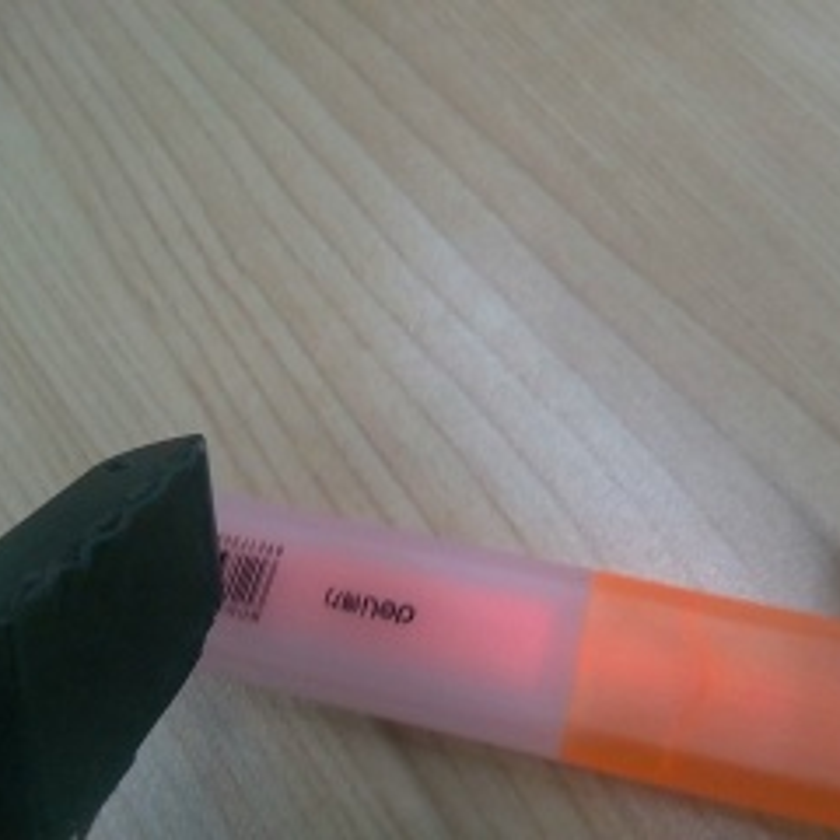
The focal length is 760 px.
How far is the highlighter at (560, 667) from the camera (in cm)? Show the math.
True span: about 2.3 cm
Endpoints: (542, 755), (582, 570)
Span in pixels = sqrt((582 - 542)^2 + (755 - 570)^2) = 189 px
Distance from the camera = focal length * true span / span in pixels = 760 * 2.3 / 189 = 9.2 cm
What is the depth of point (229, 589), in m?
0.102
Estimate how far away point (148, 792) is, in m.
0.107
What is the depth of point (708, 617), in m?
0.095
